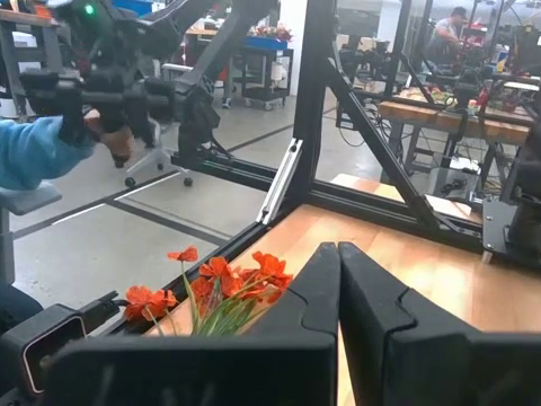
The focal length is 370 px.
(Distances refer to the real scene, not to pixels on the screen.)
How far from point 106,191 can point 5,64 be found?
1814 mm

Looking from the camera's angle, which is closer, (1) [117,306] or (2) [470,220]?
(1) [117,306]

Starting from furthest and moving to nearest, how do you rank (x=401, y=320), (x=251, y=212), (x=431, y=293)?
(x=251, y=212) → (x=431, y=293) → (x=401, y=320)

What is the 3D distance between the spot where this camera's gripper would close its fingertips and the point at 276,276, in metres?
0.277

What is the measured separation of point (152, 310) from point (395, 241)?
0.339m

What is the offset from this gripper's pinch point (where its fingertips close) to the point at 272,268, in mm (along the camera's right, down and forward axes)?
(-18, 51, 279)

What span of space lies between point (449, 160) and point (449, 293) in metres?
2.830

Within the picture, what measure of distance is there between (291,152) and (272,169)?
11.2 centimetres

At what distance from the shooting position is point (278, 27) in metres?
4.542

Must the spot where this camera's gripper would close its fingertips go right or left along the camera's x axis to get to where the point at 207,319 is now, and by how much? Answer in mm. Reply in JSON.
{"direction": "left", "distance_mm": 75}

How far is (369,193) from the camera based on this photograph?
0.623 meters

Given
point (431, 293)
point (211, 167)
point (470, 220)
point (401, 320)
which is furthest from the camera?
point (211, 167)

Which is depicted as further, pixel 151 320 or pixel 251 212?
pixel 251 212

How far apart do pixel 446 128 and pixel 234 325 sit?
1.556 m

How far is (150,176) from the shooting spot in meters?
2.664

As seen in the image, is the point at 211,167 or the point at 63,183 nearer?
the point at 211,167

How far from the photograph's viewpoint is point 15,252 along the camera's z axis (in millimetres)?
1785

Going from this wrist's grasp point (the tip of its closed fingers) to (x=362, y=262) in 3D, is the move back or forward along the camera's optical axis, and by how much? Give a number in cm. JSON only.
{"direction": "back", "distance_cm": 2.0}

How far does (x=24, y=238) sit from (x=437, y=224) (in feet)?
6.510

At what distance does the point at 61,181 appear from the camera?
252.1cm

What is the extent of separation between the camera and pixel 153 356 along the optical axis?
0.112ft

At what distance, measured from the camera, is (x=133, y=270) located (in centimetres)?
169.4

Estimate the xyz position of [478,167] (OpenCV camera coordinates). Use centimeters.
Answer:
(168.9, -28.9, 281.6)

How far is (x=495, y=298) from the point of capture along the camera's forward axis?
1.363 ft

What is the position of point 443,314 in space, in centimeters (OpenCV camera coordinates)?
(3.1, 2.0, 6.2)

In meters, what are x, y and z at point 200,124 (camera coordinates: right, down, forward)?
(-0.129, -0.146, 0.695)

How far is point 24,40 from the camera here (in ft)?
10.423
